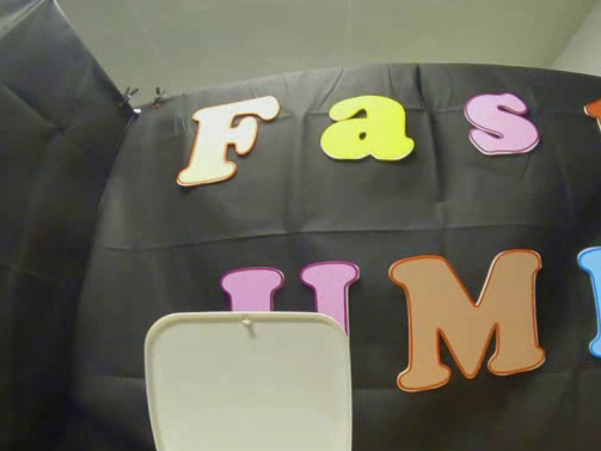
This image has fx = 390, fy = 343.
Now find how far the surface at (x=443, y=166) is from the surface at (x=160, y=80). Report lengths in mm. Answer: about 2220 millimetres
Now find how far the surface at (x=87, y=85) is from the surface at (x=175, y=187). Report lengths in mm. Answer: about 436 millimetres
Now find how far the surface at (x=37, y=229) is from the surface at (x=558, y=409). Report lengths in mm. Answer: about 1177 millimetres
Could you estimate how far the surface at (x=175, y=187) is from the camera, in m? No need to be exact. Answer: about 0.96 metres
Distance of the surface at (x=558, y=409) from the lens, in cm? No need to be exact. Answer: about 53 centimetres
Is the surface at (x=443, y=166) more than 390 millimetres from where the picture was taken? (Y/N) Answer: Y
